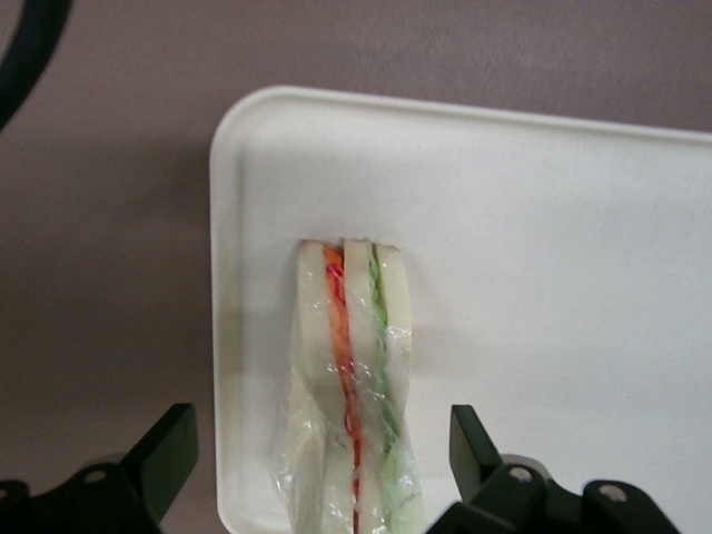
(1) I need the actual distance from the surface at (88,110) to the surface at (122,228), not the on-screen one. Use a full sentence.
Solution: The straight-line distance between the surface at (88,110) and the surface at (122,228) is 5.4 cm.
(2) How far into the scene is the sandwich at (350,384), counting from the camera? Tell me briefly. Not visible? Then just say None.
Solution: The scene depth at the sandwich at (350,384) is 18.4 cm.
